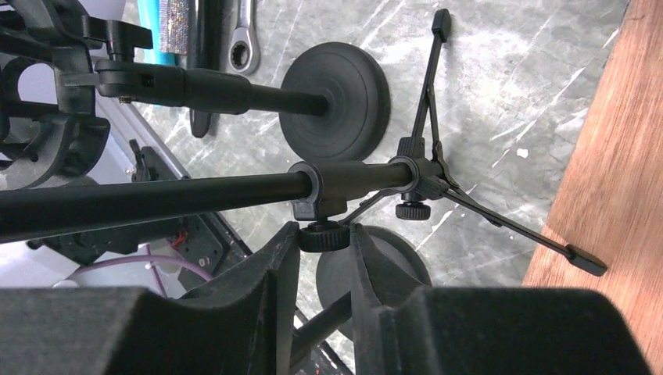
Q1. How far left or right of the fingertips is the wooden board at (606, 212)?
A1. right by 16.7 cm

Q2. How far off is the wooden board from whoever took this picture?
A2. about 20.1 cm

